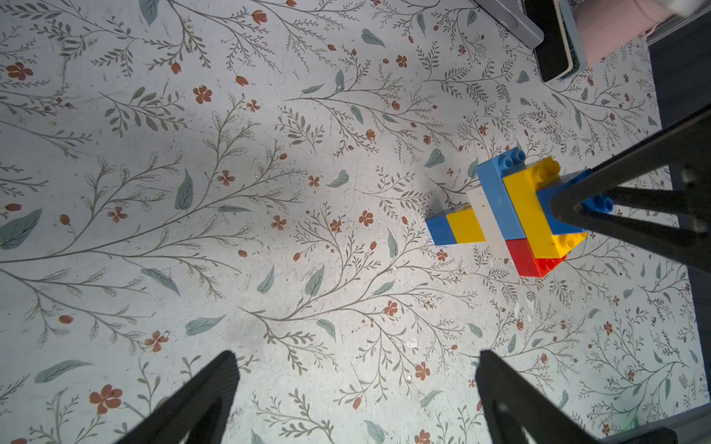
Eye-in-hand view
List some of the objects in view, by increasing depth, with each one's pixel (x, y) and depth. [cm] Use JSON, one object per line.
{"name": "pink cup", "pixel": [604, 26], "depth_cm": 37.4}
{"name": "black smartphone", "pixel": [553, 56], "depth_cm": 38.6}

